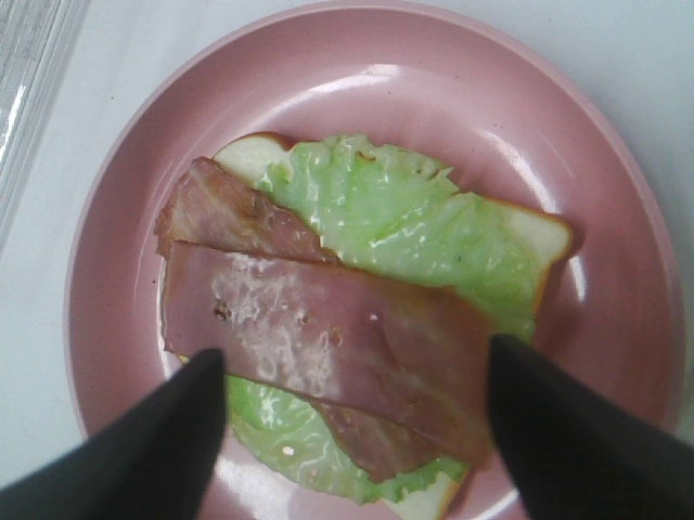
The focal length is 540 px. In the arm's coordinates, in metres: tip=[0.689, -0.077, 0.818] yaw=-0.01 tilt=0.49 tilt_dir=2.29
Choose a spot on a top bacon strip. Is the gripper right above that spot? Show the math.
Top bacon strip: at (326, 337)
Going straight down, the gripper lands at: (397, 341)
Offset right in the picture ~ -0.024 m
Offset up in the picture ~ 0.000 m
Picture right, in the arm's axes = (cos(yaw), sin(yaw)) = (cos(-0.01), sin(-0.01)) = (1.000, -0.010)
Picture up, in the arm's axes = (-sin(yaw), cos(yaw)) = (0.010, 1.000)
Move = offset right * picture right + offset up * picture up = -0.024 * (1.000, -0.010) + 0.000 * (0.010, 1.000) = (-0.024, 0.000) m
New position = tip + move = (0.689, -0.077) + (-0.024, 0.000) = (0.665, -0.077) m
Length of the move = sqrt((-0.024)**2 + 0.000**2) = 0.024 m
Lined up (within 0.02 m)? 0.024 >= 0.02, so no
